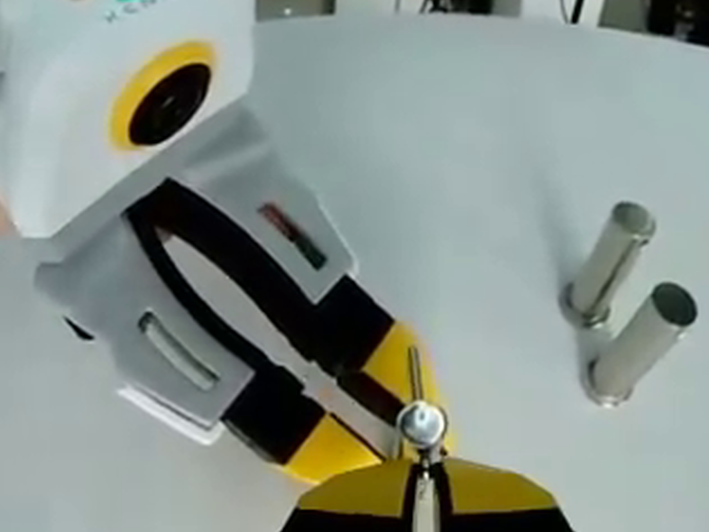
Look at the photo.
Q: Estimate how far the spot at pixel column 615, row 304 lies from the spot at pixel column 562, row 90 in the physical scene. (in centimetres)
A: about 20.8 centimetres
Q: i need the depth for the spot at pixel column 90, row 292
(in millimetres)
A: about 112 millimetres
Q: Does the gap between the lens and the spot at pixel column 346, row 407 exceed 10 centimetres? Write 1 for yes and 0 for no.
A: 1
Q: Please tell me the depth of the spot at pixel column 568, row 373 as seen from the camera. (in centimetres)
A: about 19.1 centimetres
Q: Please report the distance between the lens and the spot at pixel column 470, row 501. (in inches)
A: about 3.3 inches
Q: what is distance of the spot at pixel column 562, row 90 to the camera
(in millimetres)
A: about 339 millimetres
